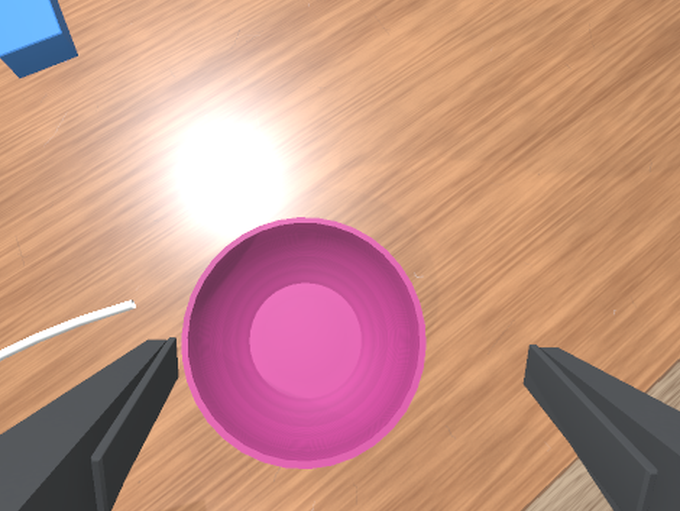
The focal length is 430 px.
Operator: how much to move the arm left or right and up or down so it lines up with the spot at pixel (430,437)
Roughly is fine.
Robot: Getting the TCP in line with the spot at pixel (430,437) takes 5 cm to the right and 10 cm down.
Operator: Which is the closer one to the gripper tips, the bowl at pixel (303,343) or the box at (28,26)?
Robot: The fingertips lie closer to one of the bowl and the box at (28,26): the bowl.
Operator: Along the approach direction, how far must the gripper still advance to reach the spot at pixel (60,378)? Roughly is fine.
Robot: The axial distance from the jaws to the spot at pixel (60,378) is 11 cm.
